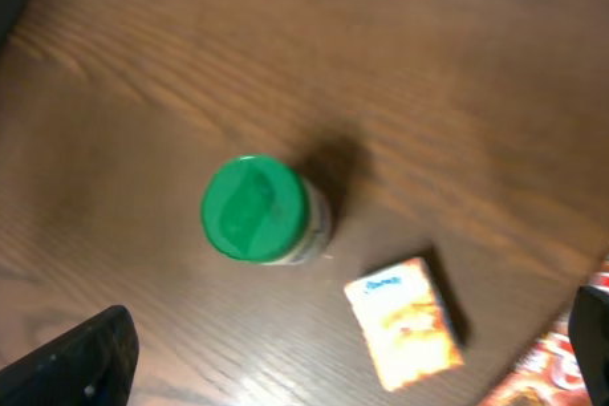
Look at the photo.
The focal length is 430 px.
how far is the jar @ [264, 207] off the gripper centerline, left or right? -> The TCP must translate sideways to align with the jar @ [264, 207], by 4.7 cm left.
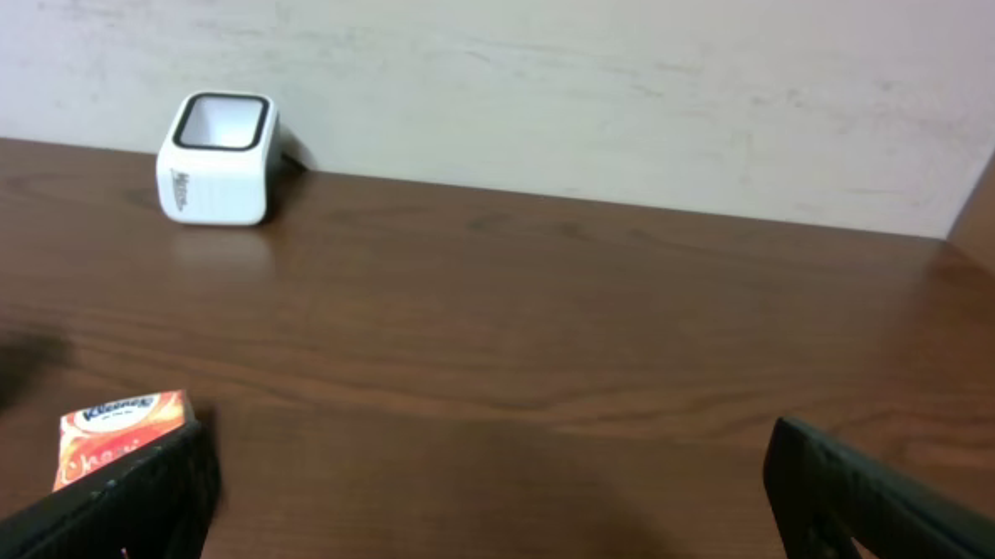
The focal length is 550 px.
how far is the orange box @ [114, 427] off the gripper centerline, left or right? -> The TCP must translate sideways to align with the orange box @ [114, 427], by 17.2 cm left.
